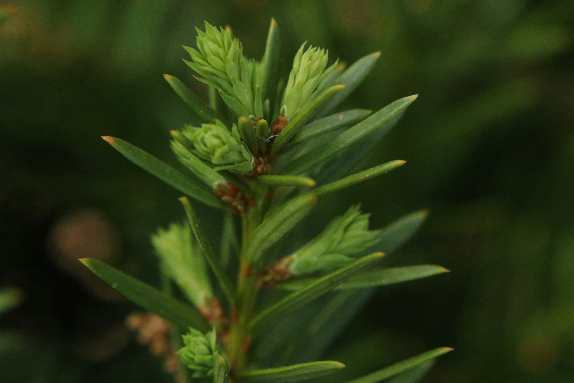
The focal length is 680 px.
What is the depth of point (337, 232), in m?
0.088
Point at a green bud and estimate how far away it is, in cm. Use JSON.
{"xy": [227, 70], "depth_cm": 7.6}
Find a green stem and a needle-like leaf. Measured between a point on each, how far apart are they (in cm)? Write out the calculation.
Green stem: at (244, 294), depth ≈ 9.0 cm
Needle-like leaf: at (375, 277), depth ≈ 8.6 cm
Gap across the image ≈ 1.7 cm
Depth gap = 9.0 − 8.6 = 0.4 cm
Straight-line distance = √(gap across the image² + depth gap²) = √(1.7² + 0.4²) = 1.7 cm
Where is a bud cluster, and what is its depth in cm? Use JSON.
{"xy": [326, 247], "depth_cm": 8.8}
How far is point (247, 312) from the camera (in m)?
0.090
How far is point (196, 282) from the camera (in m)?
0.098
